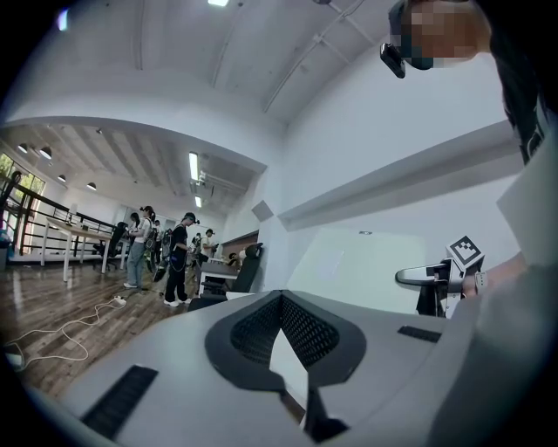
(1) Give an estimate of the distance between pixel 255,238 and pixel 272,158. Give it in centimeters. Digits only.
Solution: 153.8
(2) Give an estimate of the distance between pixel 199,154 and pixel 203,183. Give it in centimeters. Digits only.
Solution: 103.6
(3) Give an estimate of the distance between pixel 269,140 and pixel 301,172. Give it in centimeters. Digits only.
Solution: 88.5
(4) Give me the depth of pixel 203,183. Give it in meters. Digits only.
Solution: 3.438
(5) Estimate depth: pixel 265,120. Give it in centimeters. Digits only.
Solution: 169.8
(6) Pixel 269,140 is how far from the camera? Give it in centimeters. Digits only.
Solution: 167.4
